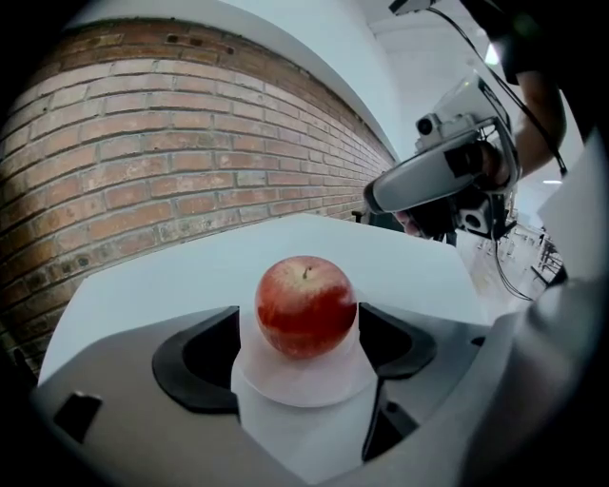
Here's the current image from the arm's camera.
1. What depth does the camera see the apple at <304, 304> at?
7.9 centimeters.
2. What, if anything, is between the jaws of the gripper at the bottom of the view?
A red apple is between the gripper's jaws.
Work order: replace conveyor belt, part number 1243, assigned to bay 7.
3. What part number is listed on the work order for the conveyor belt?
The part number is 1243.
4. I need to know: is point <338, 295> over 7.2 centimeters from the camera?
Yep.
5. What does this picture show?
A wrist or hand-held gripper camera looks at a red apple on a white table beside a brick wall, with a person's hand holding another gripper device on the right.
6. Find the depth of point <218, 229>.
39.0 centimeters.
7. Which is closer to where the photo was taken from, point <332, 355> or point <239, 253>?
Point <332, 355>.
